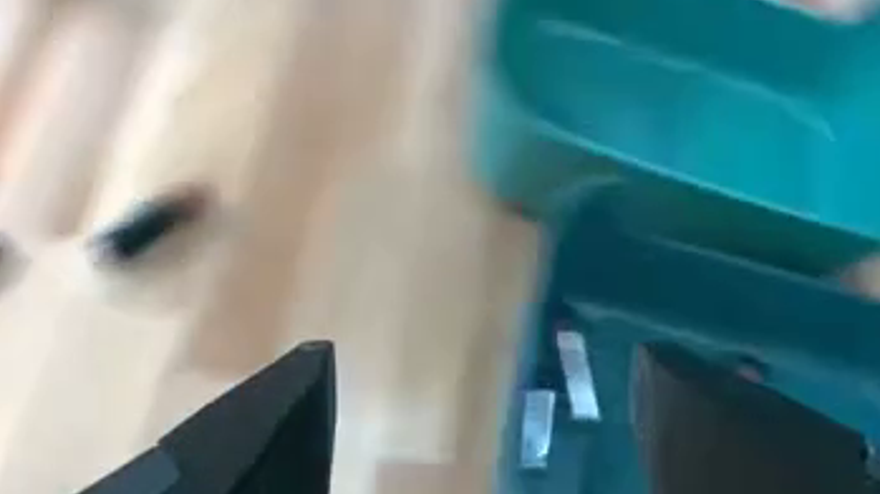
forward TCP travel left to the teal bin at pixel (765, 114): 32.1 centimeters
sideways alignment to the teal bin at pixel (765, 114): 16.6 centimeters right
